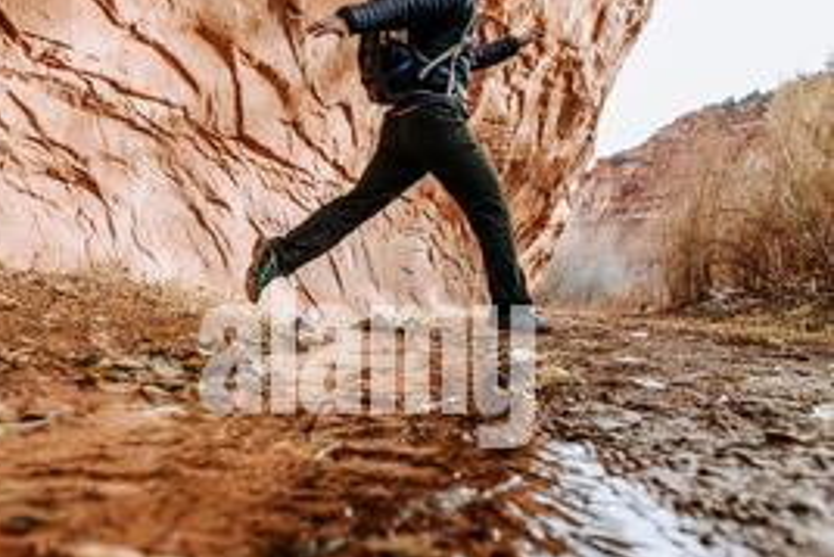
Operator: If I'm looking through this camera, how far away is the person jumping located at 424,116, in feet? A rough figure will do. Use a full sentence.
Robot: As far as I can tell, the person jumping located at 424,116 is 11 ft from the camera.
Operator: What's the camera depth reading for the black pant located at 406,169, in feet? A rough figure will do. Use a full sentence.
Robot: The scene depth at the black pant located at 406,169 is 12 ft.
